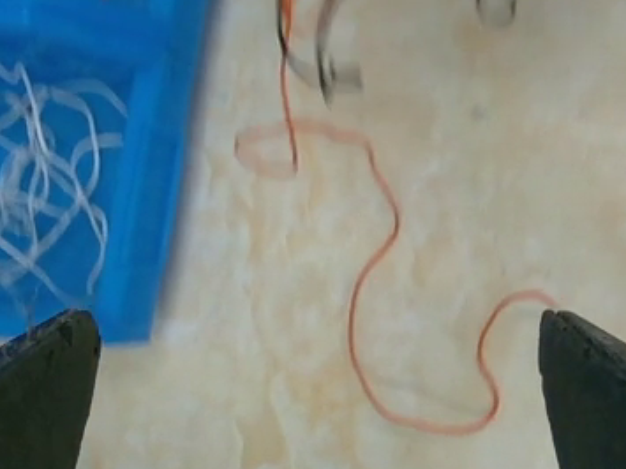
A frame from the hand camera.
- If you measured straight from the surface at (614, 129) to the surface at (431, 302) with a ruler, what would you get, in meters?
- I'd say 0.116m.
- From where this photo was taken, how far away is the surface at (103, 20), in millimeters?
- 360mm from the camera.
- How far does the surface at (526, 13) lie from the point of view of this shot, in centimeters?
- Its depth is about 36.1cm.
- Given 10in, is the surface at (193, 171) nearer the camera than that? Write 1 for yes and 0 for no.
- 0
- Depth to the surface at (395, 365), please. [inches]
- It's 14.7in away.
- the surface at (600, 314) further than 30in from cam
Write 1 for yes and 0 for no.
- 0
